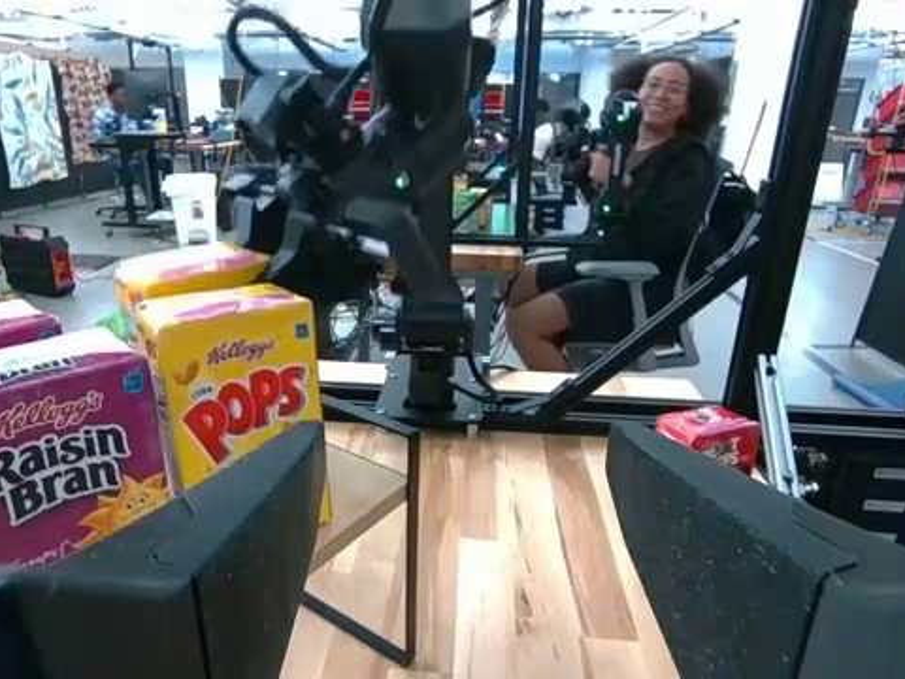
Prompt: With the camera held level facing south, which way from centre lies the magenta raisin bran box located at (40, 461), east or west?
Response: East

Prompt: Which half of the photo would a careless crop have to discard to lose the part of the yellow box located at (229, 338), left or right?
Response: Left

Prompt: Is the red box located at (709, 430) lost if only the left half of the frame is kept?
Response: Yes

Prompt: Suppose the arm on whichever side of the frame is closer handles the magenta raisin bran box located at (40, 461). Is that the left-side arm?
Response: Yes

